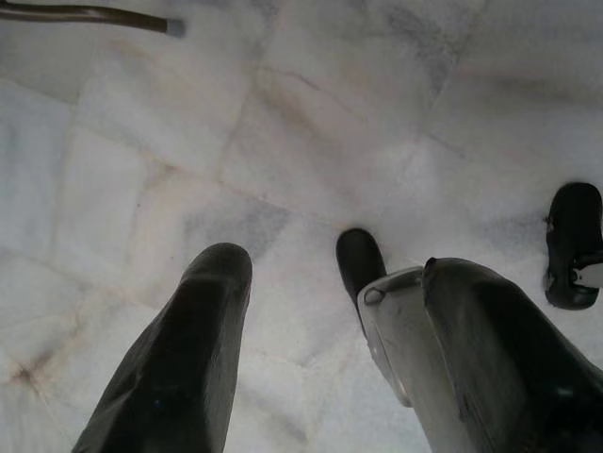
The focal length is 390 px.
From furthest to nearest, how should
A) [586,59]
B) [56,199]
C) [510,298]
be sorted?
1. [56,199]
2. [586,59]
3. [510,298]

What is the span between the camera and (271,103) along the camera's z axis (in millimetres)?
598

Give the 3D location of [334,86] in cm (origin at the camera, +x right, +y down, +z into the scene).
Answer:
(4.6, -21.4, 58.5)

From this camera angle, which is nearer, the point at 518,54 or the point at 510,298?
the point at 510,298

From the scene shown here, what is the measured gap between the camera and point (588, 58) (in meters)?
0.541

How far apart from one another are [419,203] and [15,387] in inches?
31.79

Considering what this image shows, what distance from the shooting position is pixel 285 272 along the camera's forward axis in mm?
638

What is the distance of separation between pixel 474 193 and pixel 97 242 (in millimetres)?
640

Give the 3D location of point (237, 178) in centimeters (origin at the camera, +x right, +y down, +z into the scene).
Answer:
(-11.0, -7.8, 63.1)

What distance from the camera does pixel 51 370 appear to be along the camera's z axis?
70.0 centimetres

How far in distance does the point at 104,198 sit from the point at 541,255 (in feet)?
2.381

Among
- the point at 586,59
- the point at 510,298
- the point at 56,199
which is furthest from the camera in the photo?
the point at 56,199

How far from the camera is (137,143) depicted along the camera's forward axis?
0.634 metres

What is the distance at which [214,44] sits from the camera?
1.957ft

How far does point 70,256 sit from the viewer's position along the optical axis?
67.5 centimetres

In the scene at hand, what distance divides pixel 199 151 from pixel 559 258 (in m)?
0.585

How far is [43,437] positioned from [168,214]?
498 mm

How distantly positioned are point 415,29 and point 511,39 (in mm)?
139

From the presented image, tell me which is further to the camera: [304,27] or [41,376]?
[41,376]

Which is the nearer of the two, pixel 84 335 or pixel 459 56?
pixel 459 56

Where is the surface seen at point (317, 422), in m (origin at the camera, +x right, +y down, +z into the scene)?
(0.023, 0.338, 0.654)

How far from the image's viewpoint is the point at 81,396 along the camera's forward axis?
2.293 feet

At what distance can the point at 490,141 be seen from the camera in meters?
0.574
